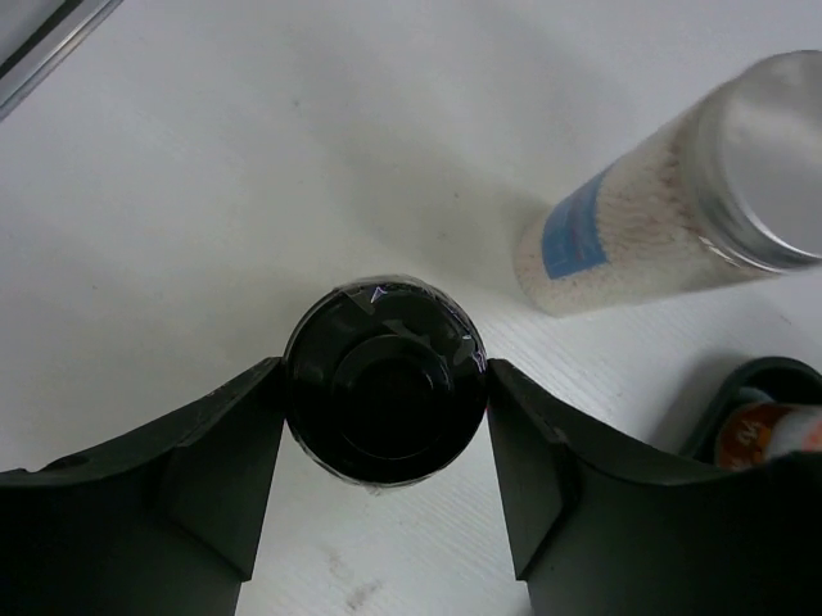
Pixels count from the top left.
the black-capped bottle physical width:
54 millimetres
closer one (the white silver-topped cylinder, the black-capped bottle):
the black-capped bottle
